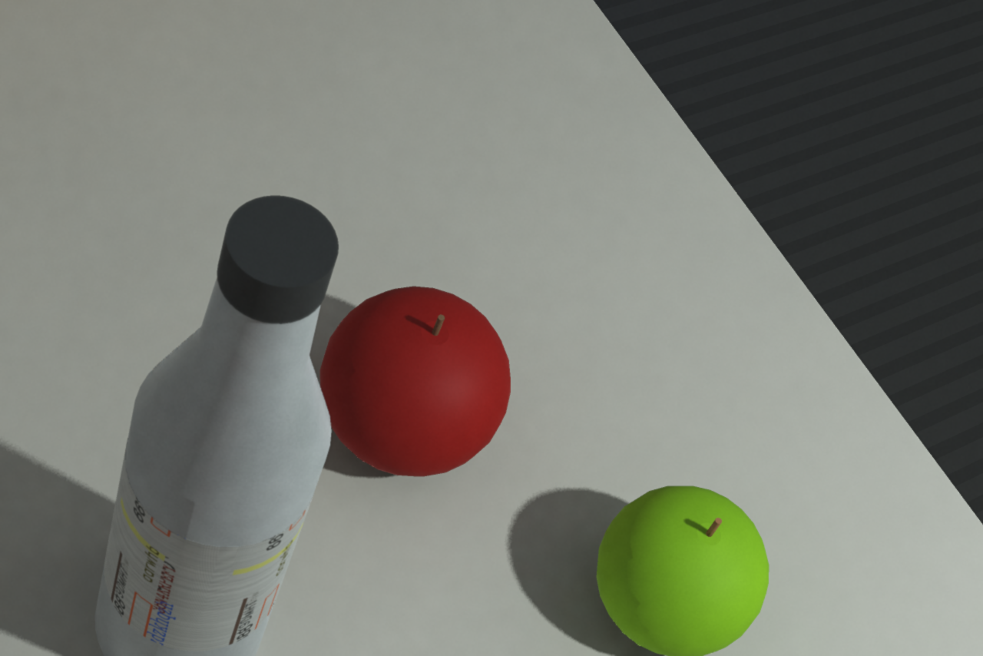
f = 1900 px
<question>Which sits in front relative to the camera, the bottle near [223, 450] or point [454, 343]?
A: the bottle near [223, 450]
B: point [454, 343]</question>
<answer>A</answer>
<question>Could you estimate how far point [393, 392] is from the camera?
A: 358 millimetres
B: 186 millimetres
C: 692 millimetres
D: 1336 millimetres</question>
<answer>C</answer>
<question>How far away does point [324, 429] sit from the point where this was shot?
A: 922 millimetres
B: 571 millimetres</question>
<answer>B</answer>
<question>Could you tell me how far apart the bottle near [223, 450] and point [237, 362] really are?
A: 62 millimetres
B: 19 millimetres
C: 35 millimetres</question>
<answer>C</answer>
